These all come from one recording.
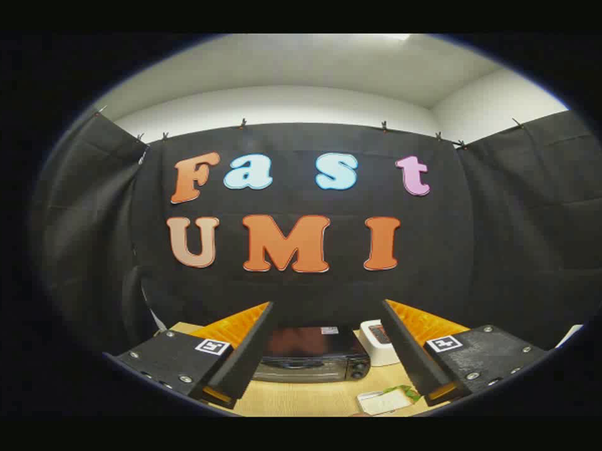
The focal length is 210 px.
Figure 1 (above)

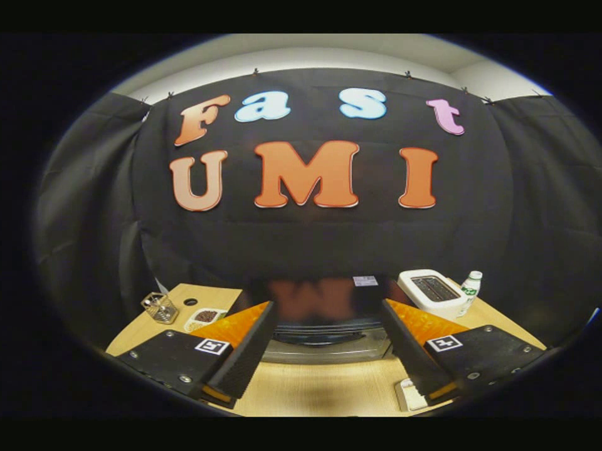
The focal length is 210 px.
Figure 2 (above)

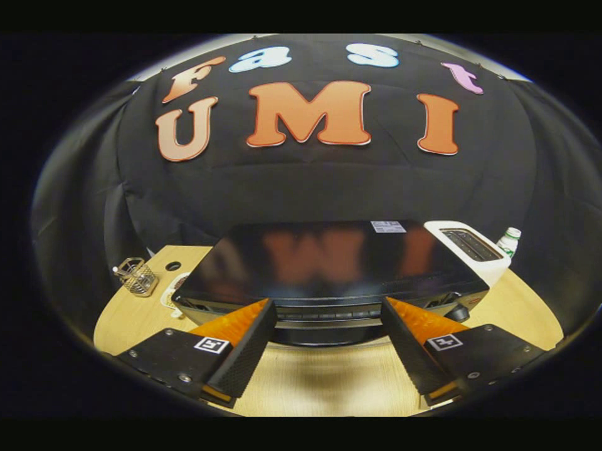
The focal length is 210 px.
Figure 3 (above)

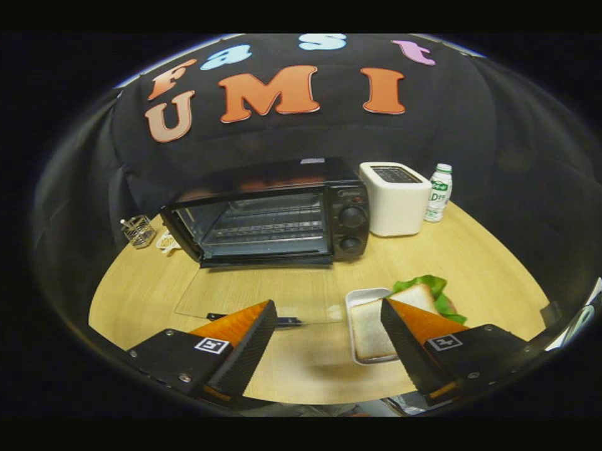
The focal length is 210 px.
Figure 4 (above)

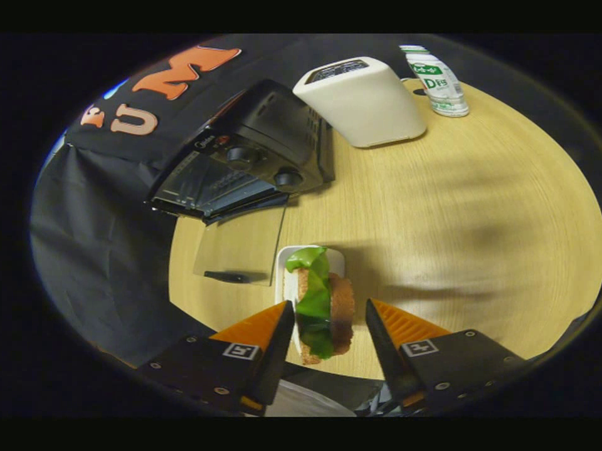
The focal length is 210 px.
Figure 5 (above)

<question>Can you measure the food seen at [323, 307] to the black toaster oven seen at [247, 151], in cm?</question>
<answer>19</answer>
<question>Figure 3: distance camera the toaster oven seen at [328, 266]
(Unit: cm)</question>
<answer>23</answer>
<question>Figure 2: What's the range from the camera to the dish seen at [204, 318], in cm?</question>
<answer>55</answer>
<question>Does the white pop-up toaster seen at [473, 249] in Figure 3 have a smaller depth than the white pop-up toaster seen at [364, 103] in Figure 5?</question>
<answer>No</answer>
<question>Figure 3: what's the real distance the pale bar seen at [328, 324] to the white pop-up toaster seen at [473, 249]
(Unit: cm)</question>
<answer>35</answer>
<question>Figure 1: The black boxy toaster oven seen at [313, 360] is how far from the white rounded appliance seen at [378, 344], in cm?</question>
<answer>22</answer>
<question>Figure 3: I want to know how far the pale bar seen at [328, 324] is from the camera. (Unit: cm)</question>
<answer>17</answer>
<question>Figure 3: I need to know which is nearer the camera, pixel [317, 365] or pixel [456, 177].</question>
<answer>pixel [317, 365]</answer>
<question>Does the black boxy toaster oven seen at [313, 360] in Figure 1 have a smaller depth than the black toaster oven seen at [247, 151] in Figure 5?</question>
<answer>No</answer>
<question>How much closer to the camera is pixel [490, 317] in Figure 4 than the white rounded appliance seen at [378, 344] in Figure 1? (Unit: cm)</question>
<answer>27</answer>
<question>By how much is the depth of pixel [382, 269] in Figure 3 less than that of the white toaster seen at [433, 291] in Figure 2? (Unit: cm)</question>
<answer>19</answer>
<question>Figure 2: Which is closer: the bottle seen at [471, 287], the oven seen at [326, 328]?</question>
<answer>oven</answer>
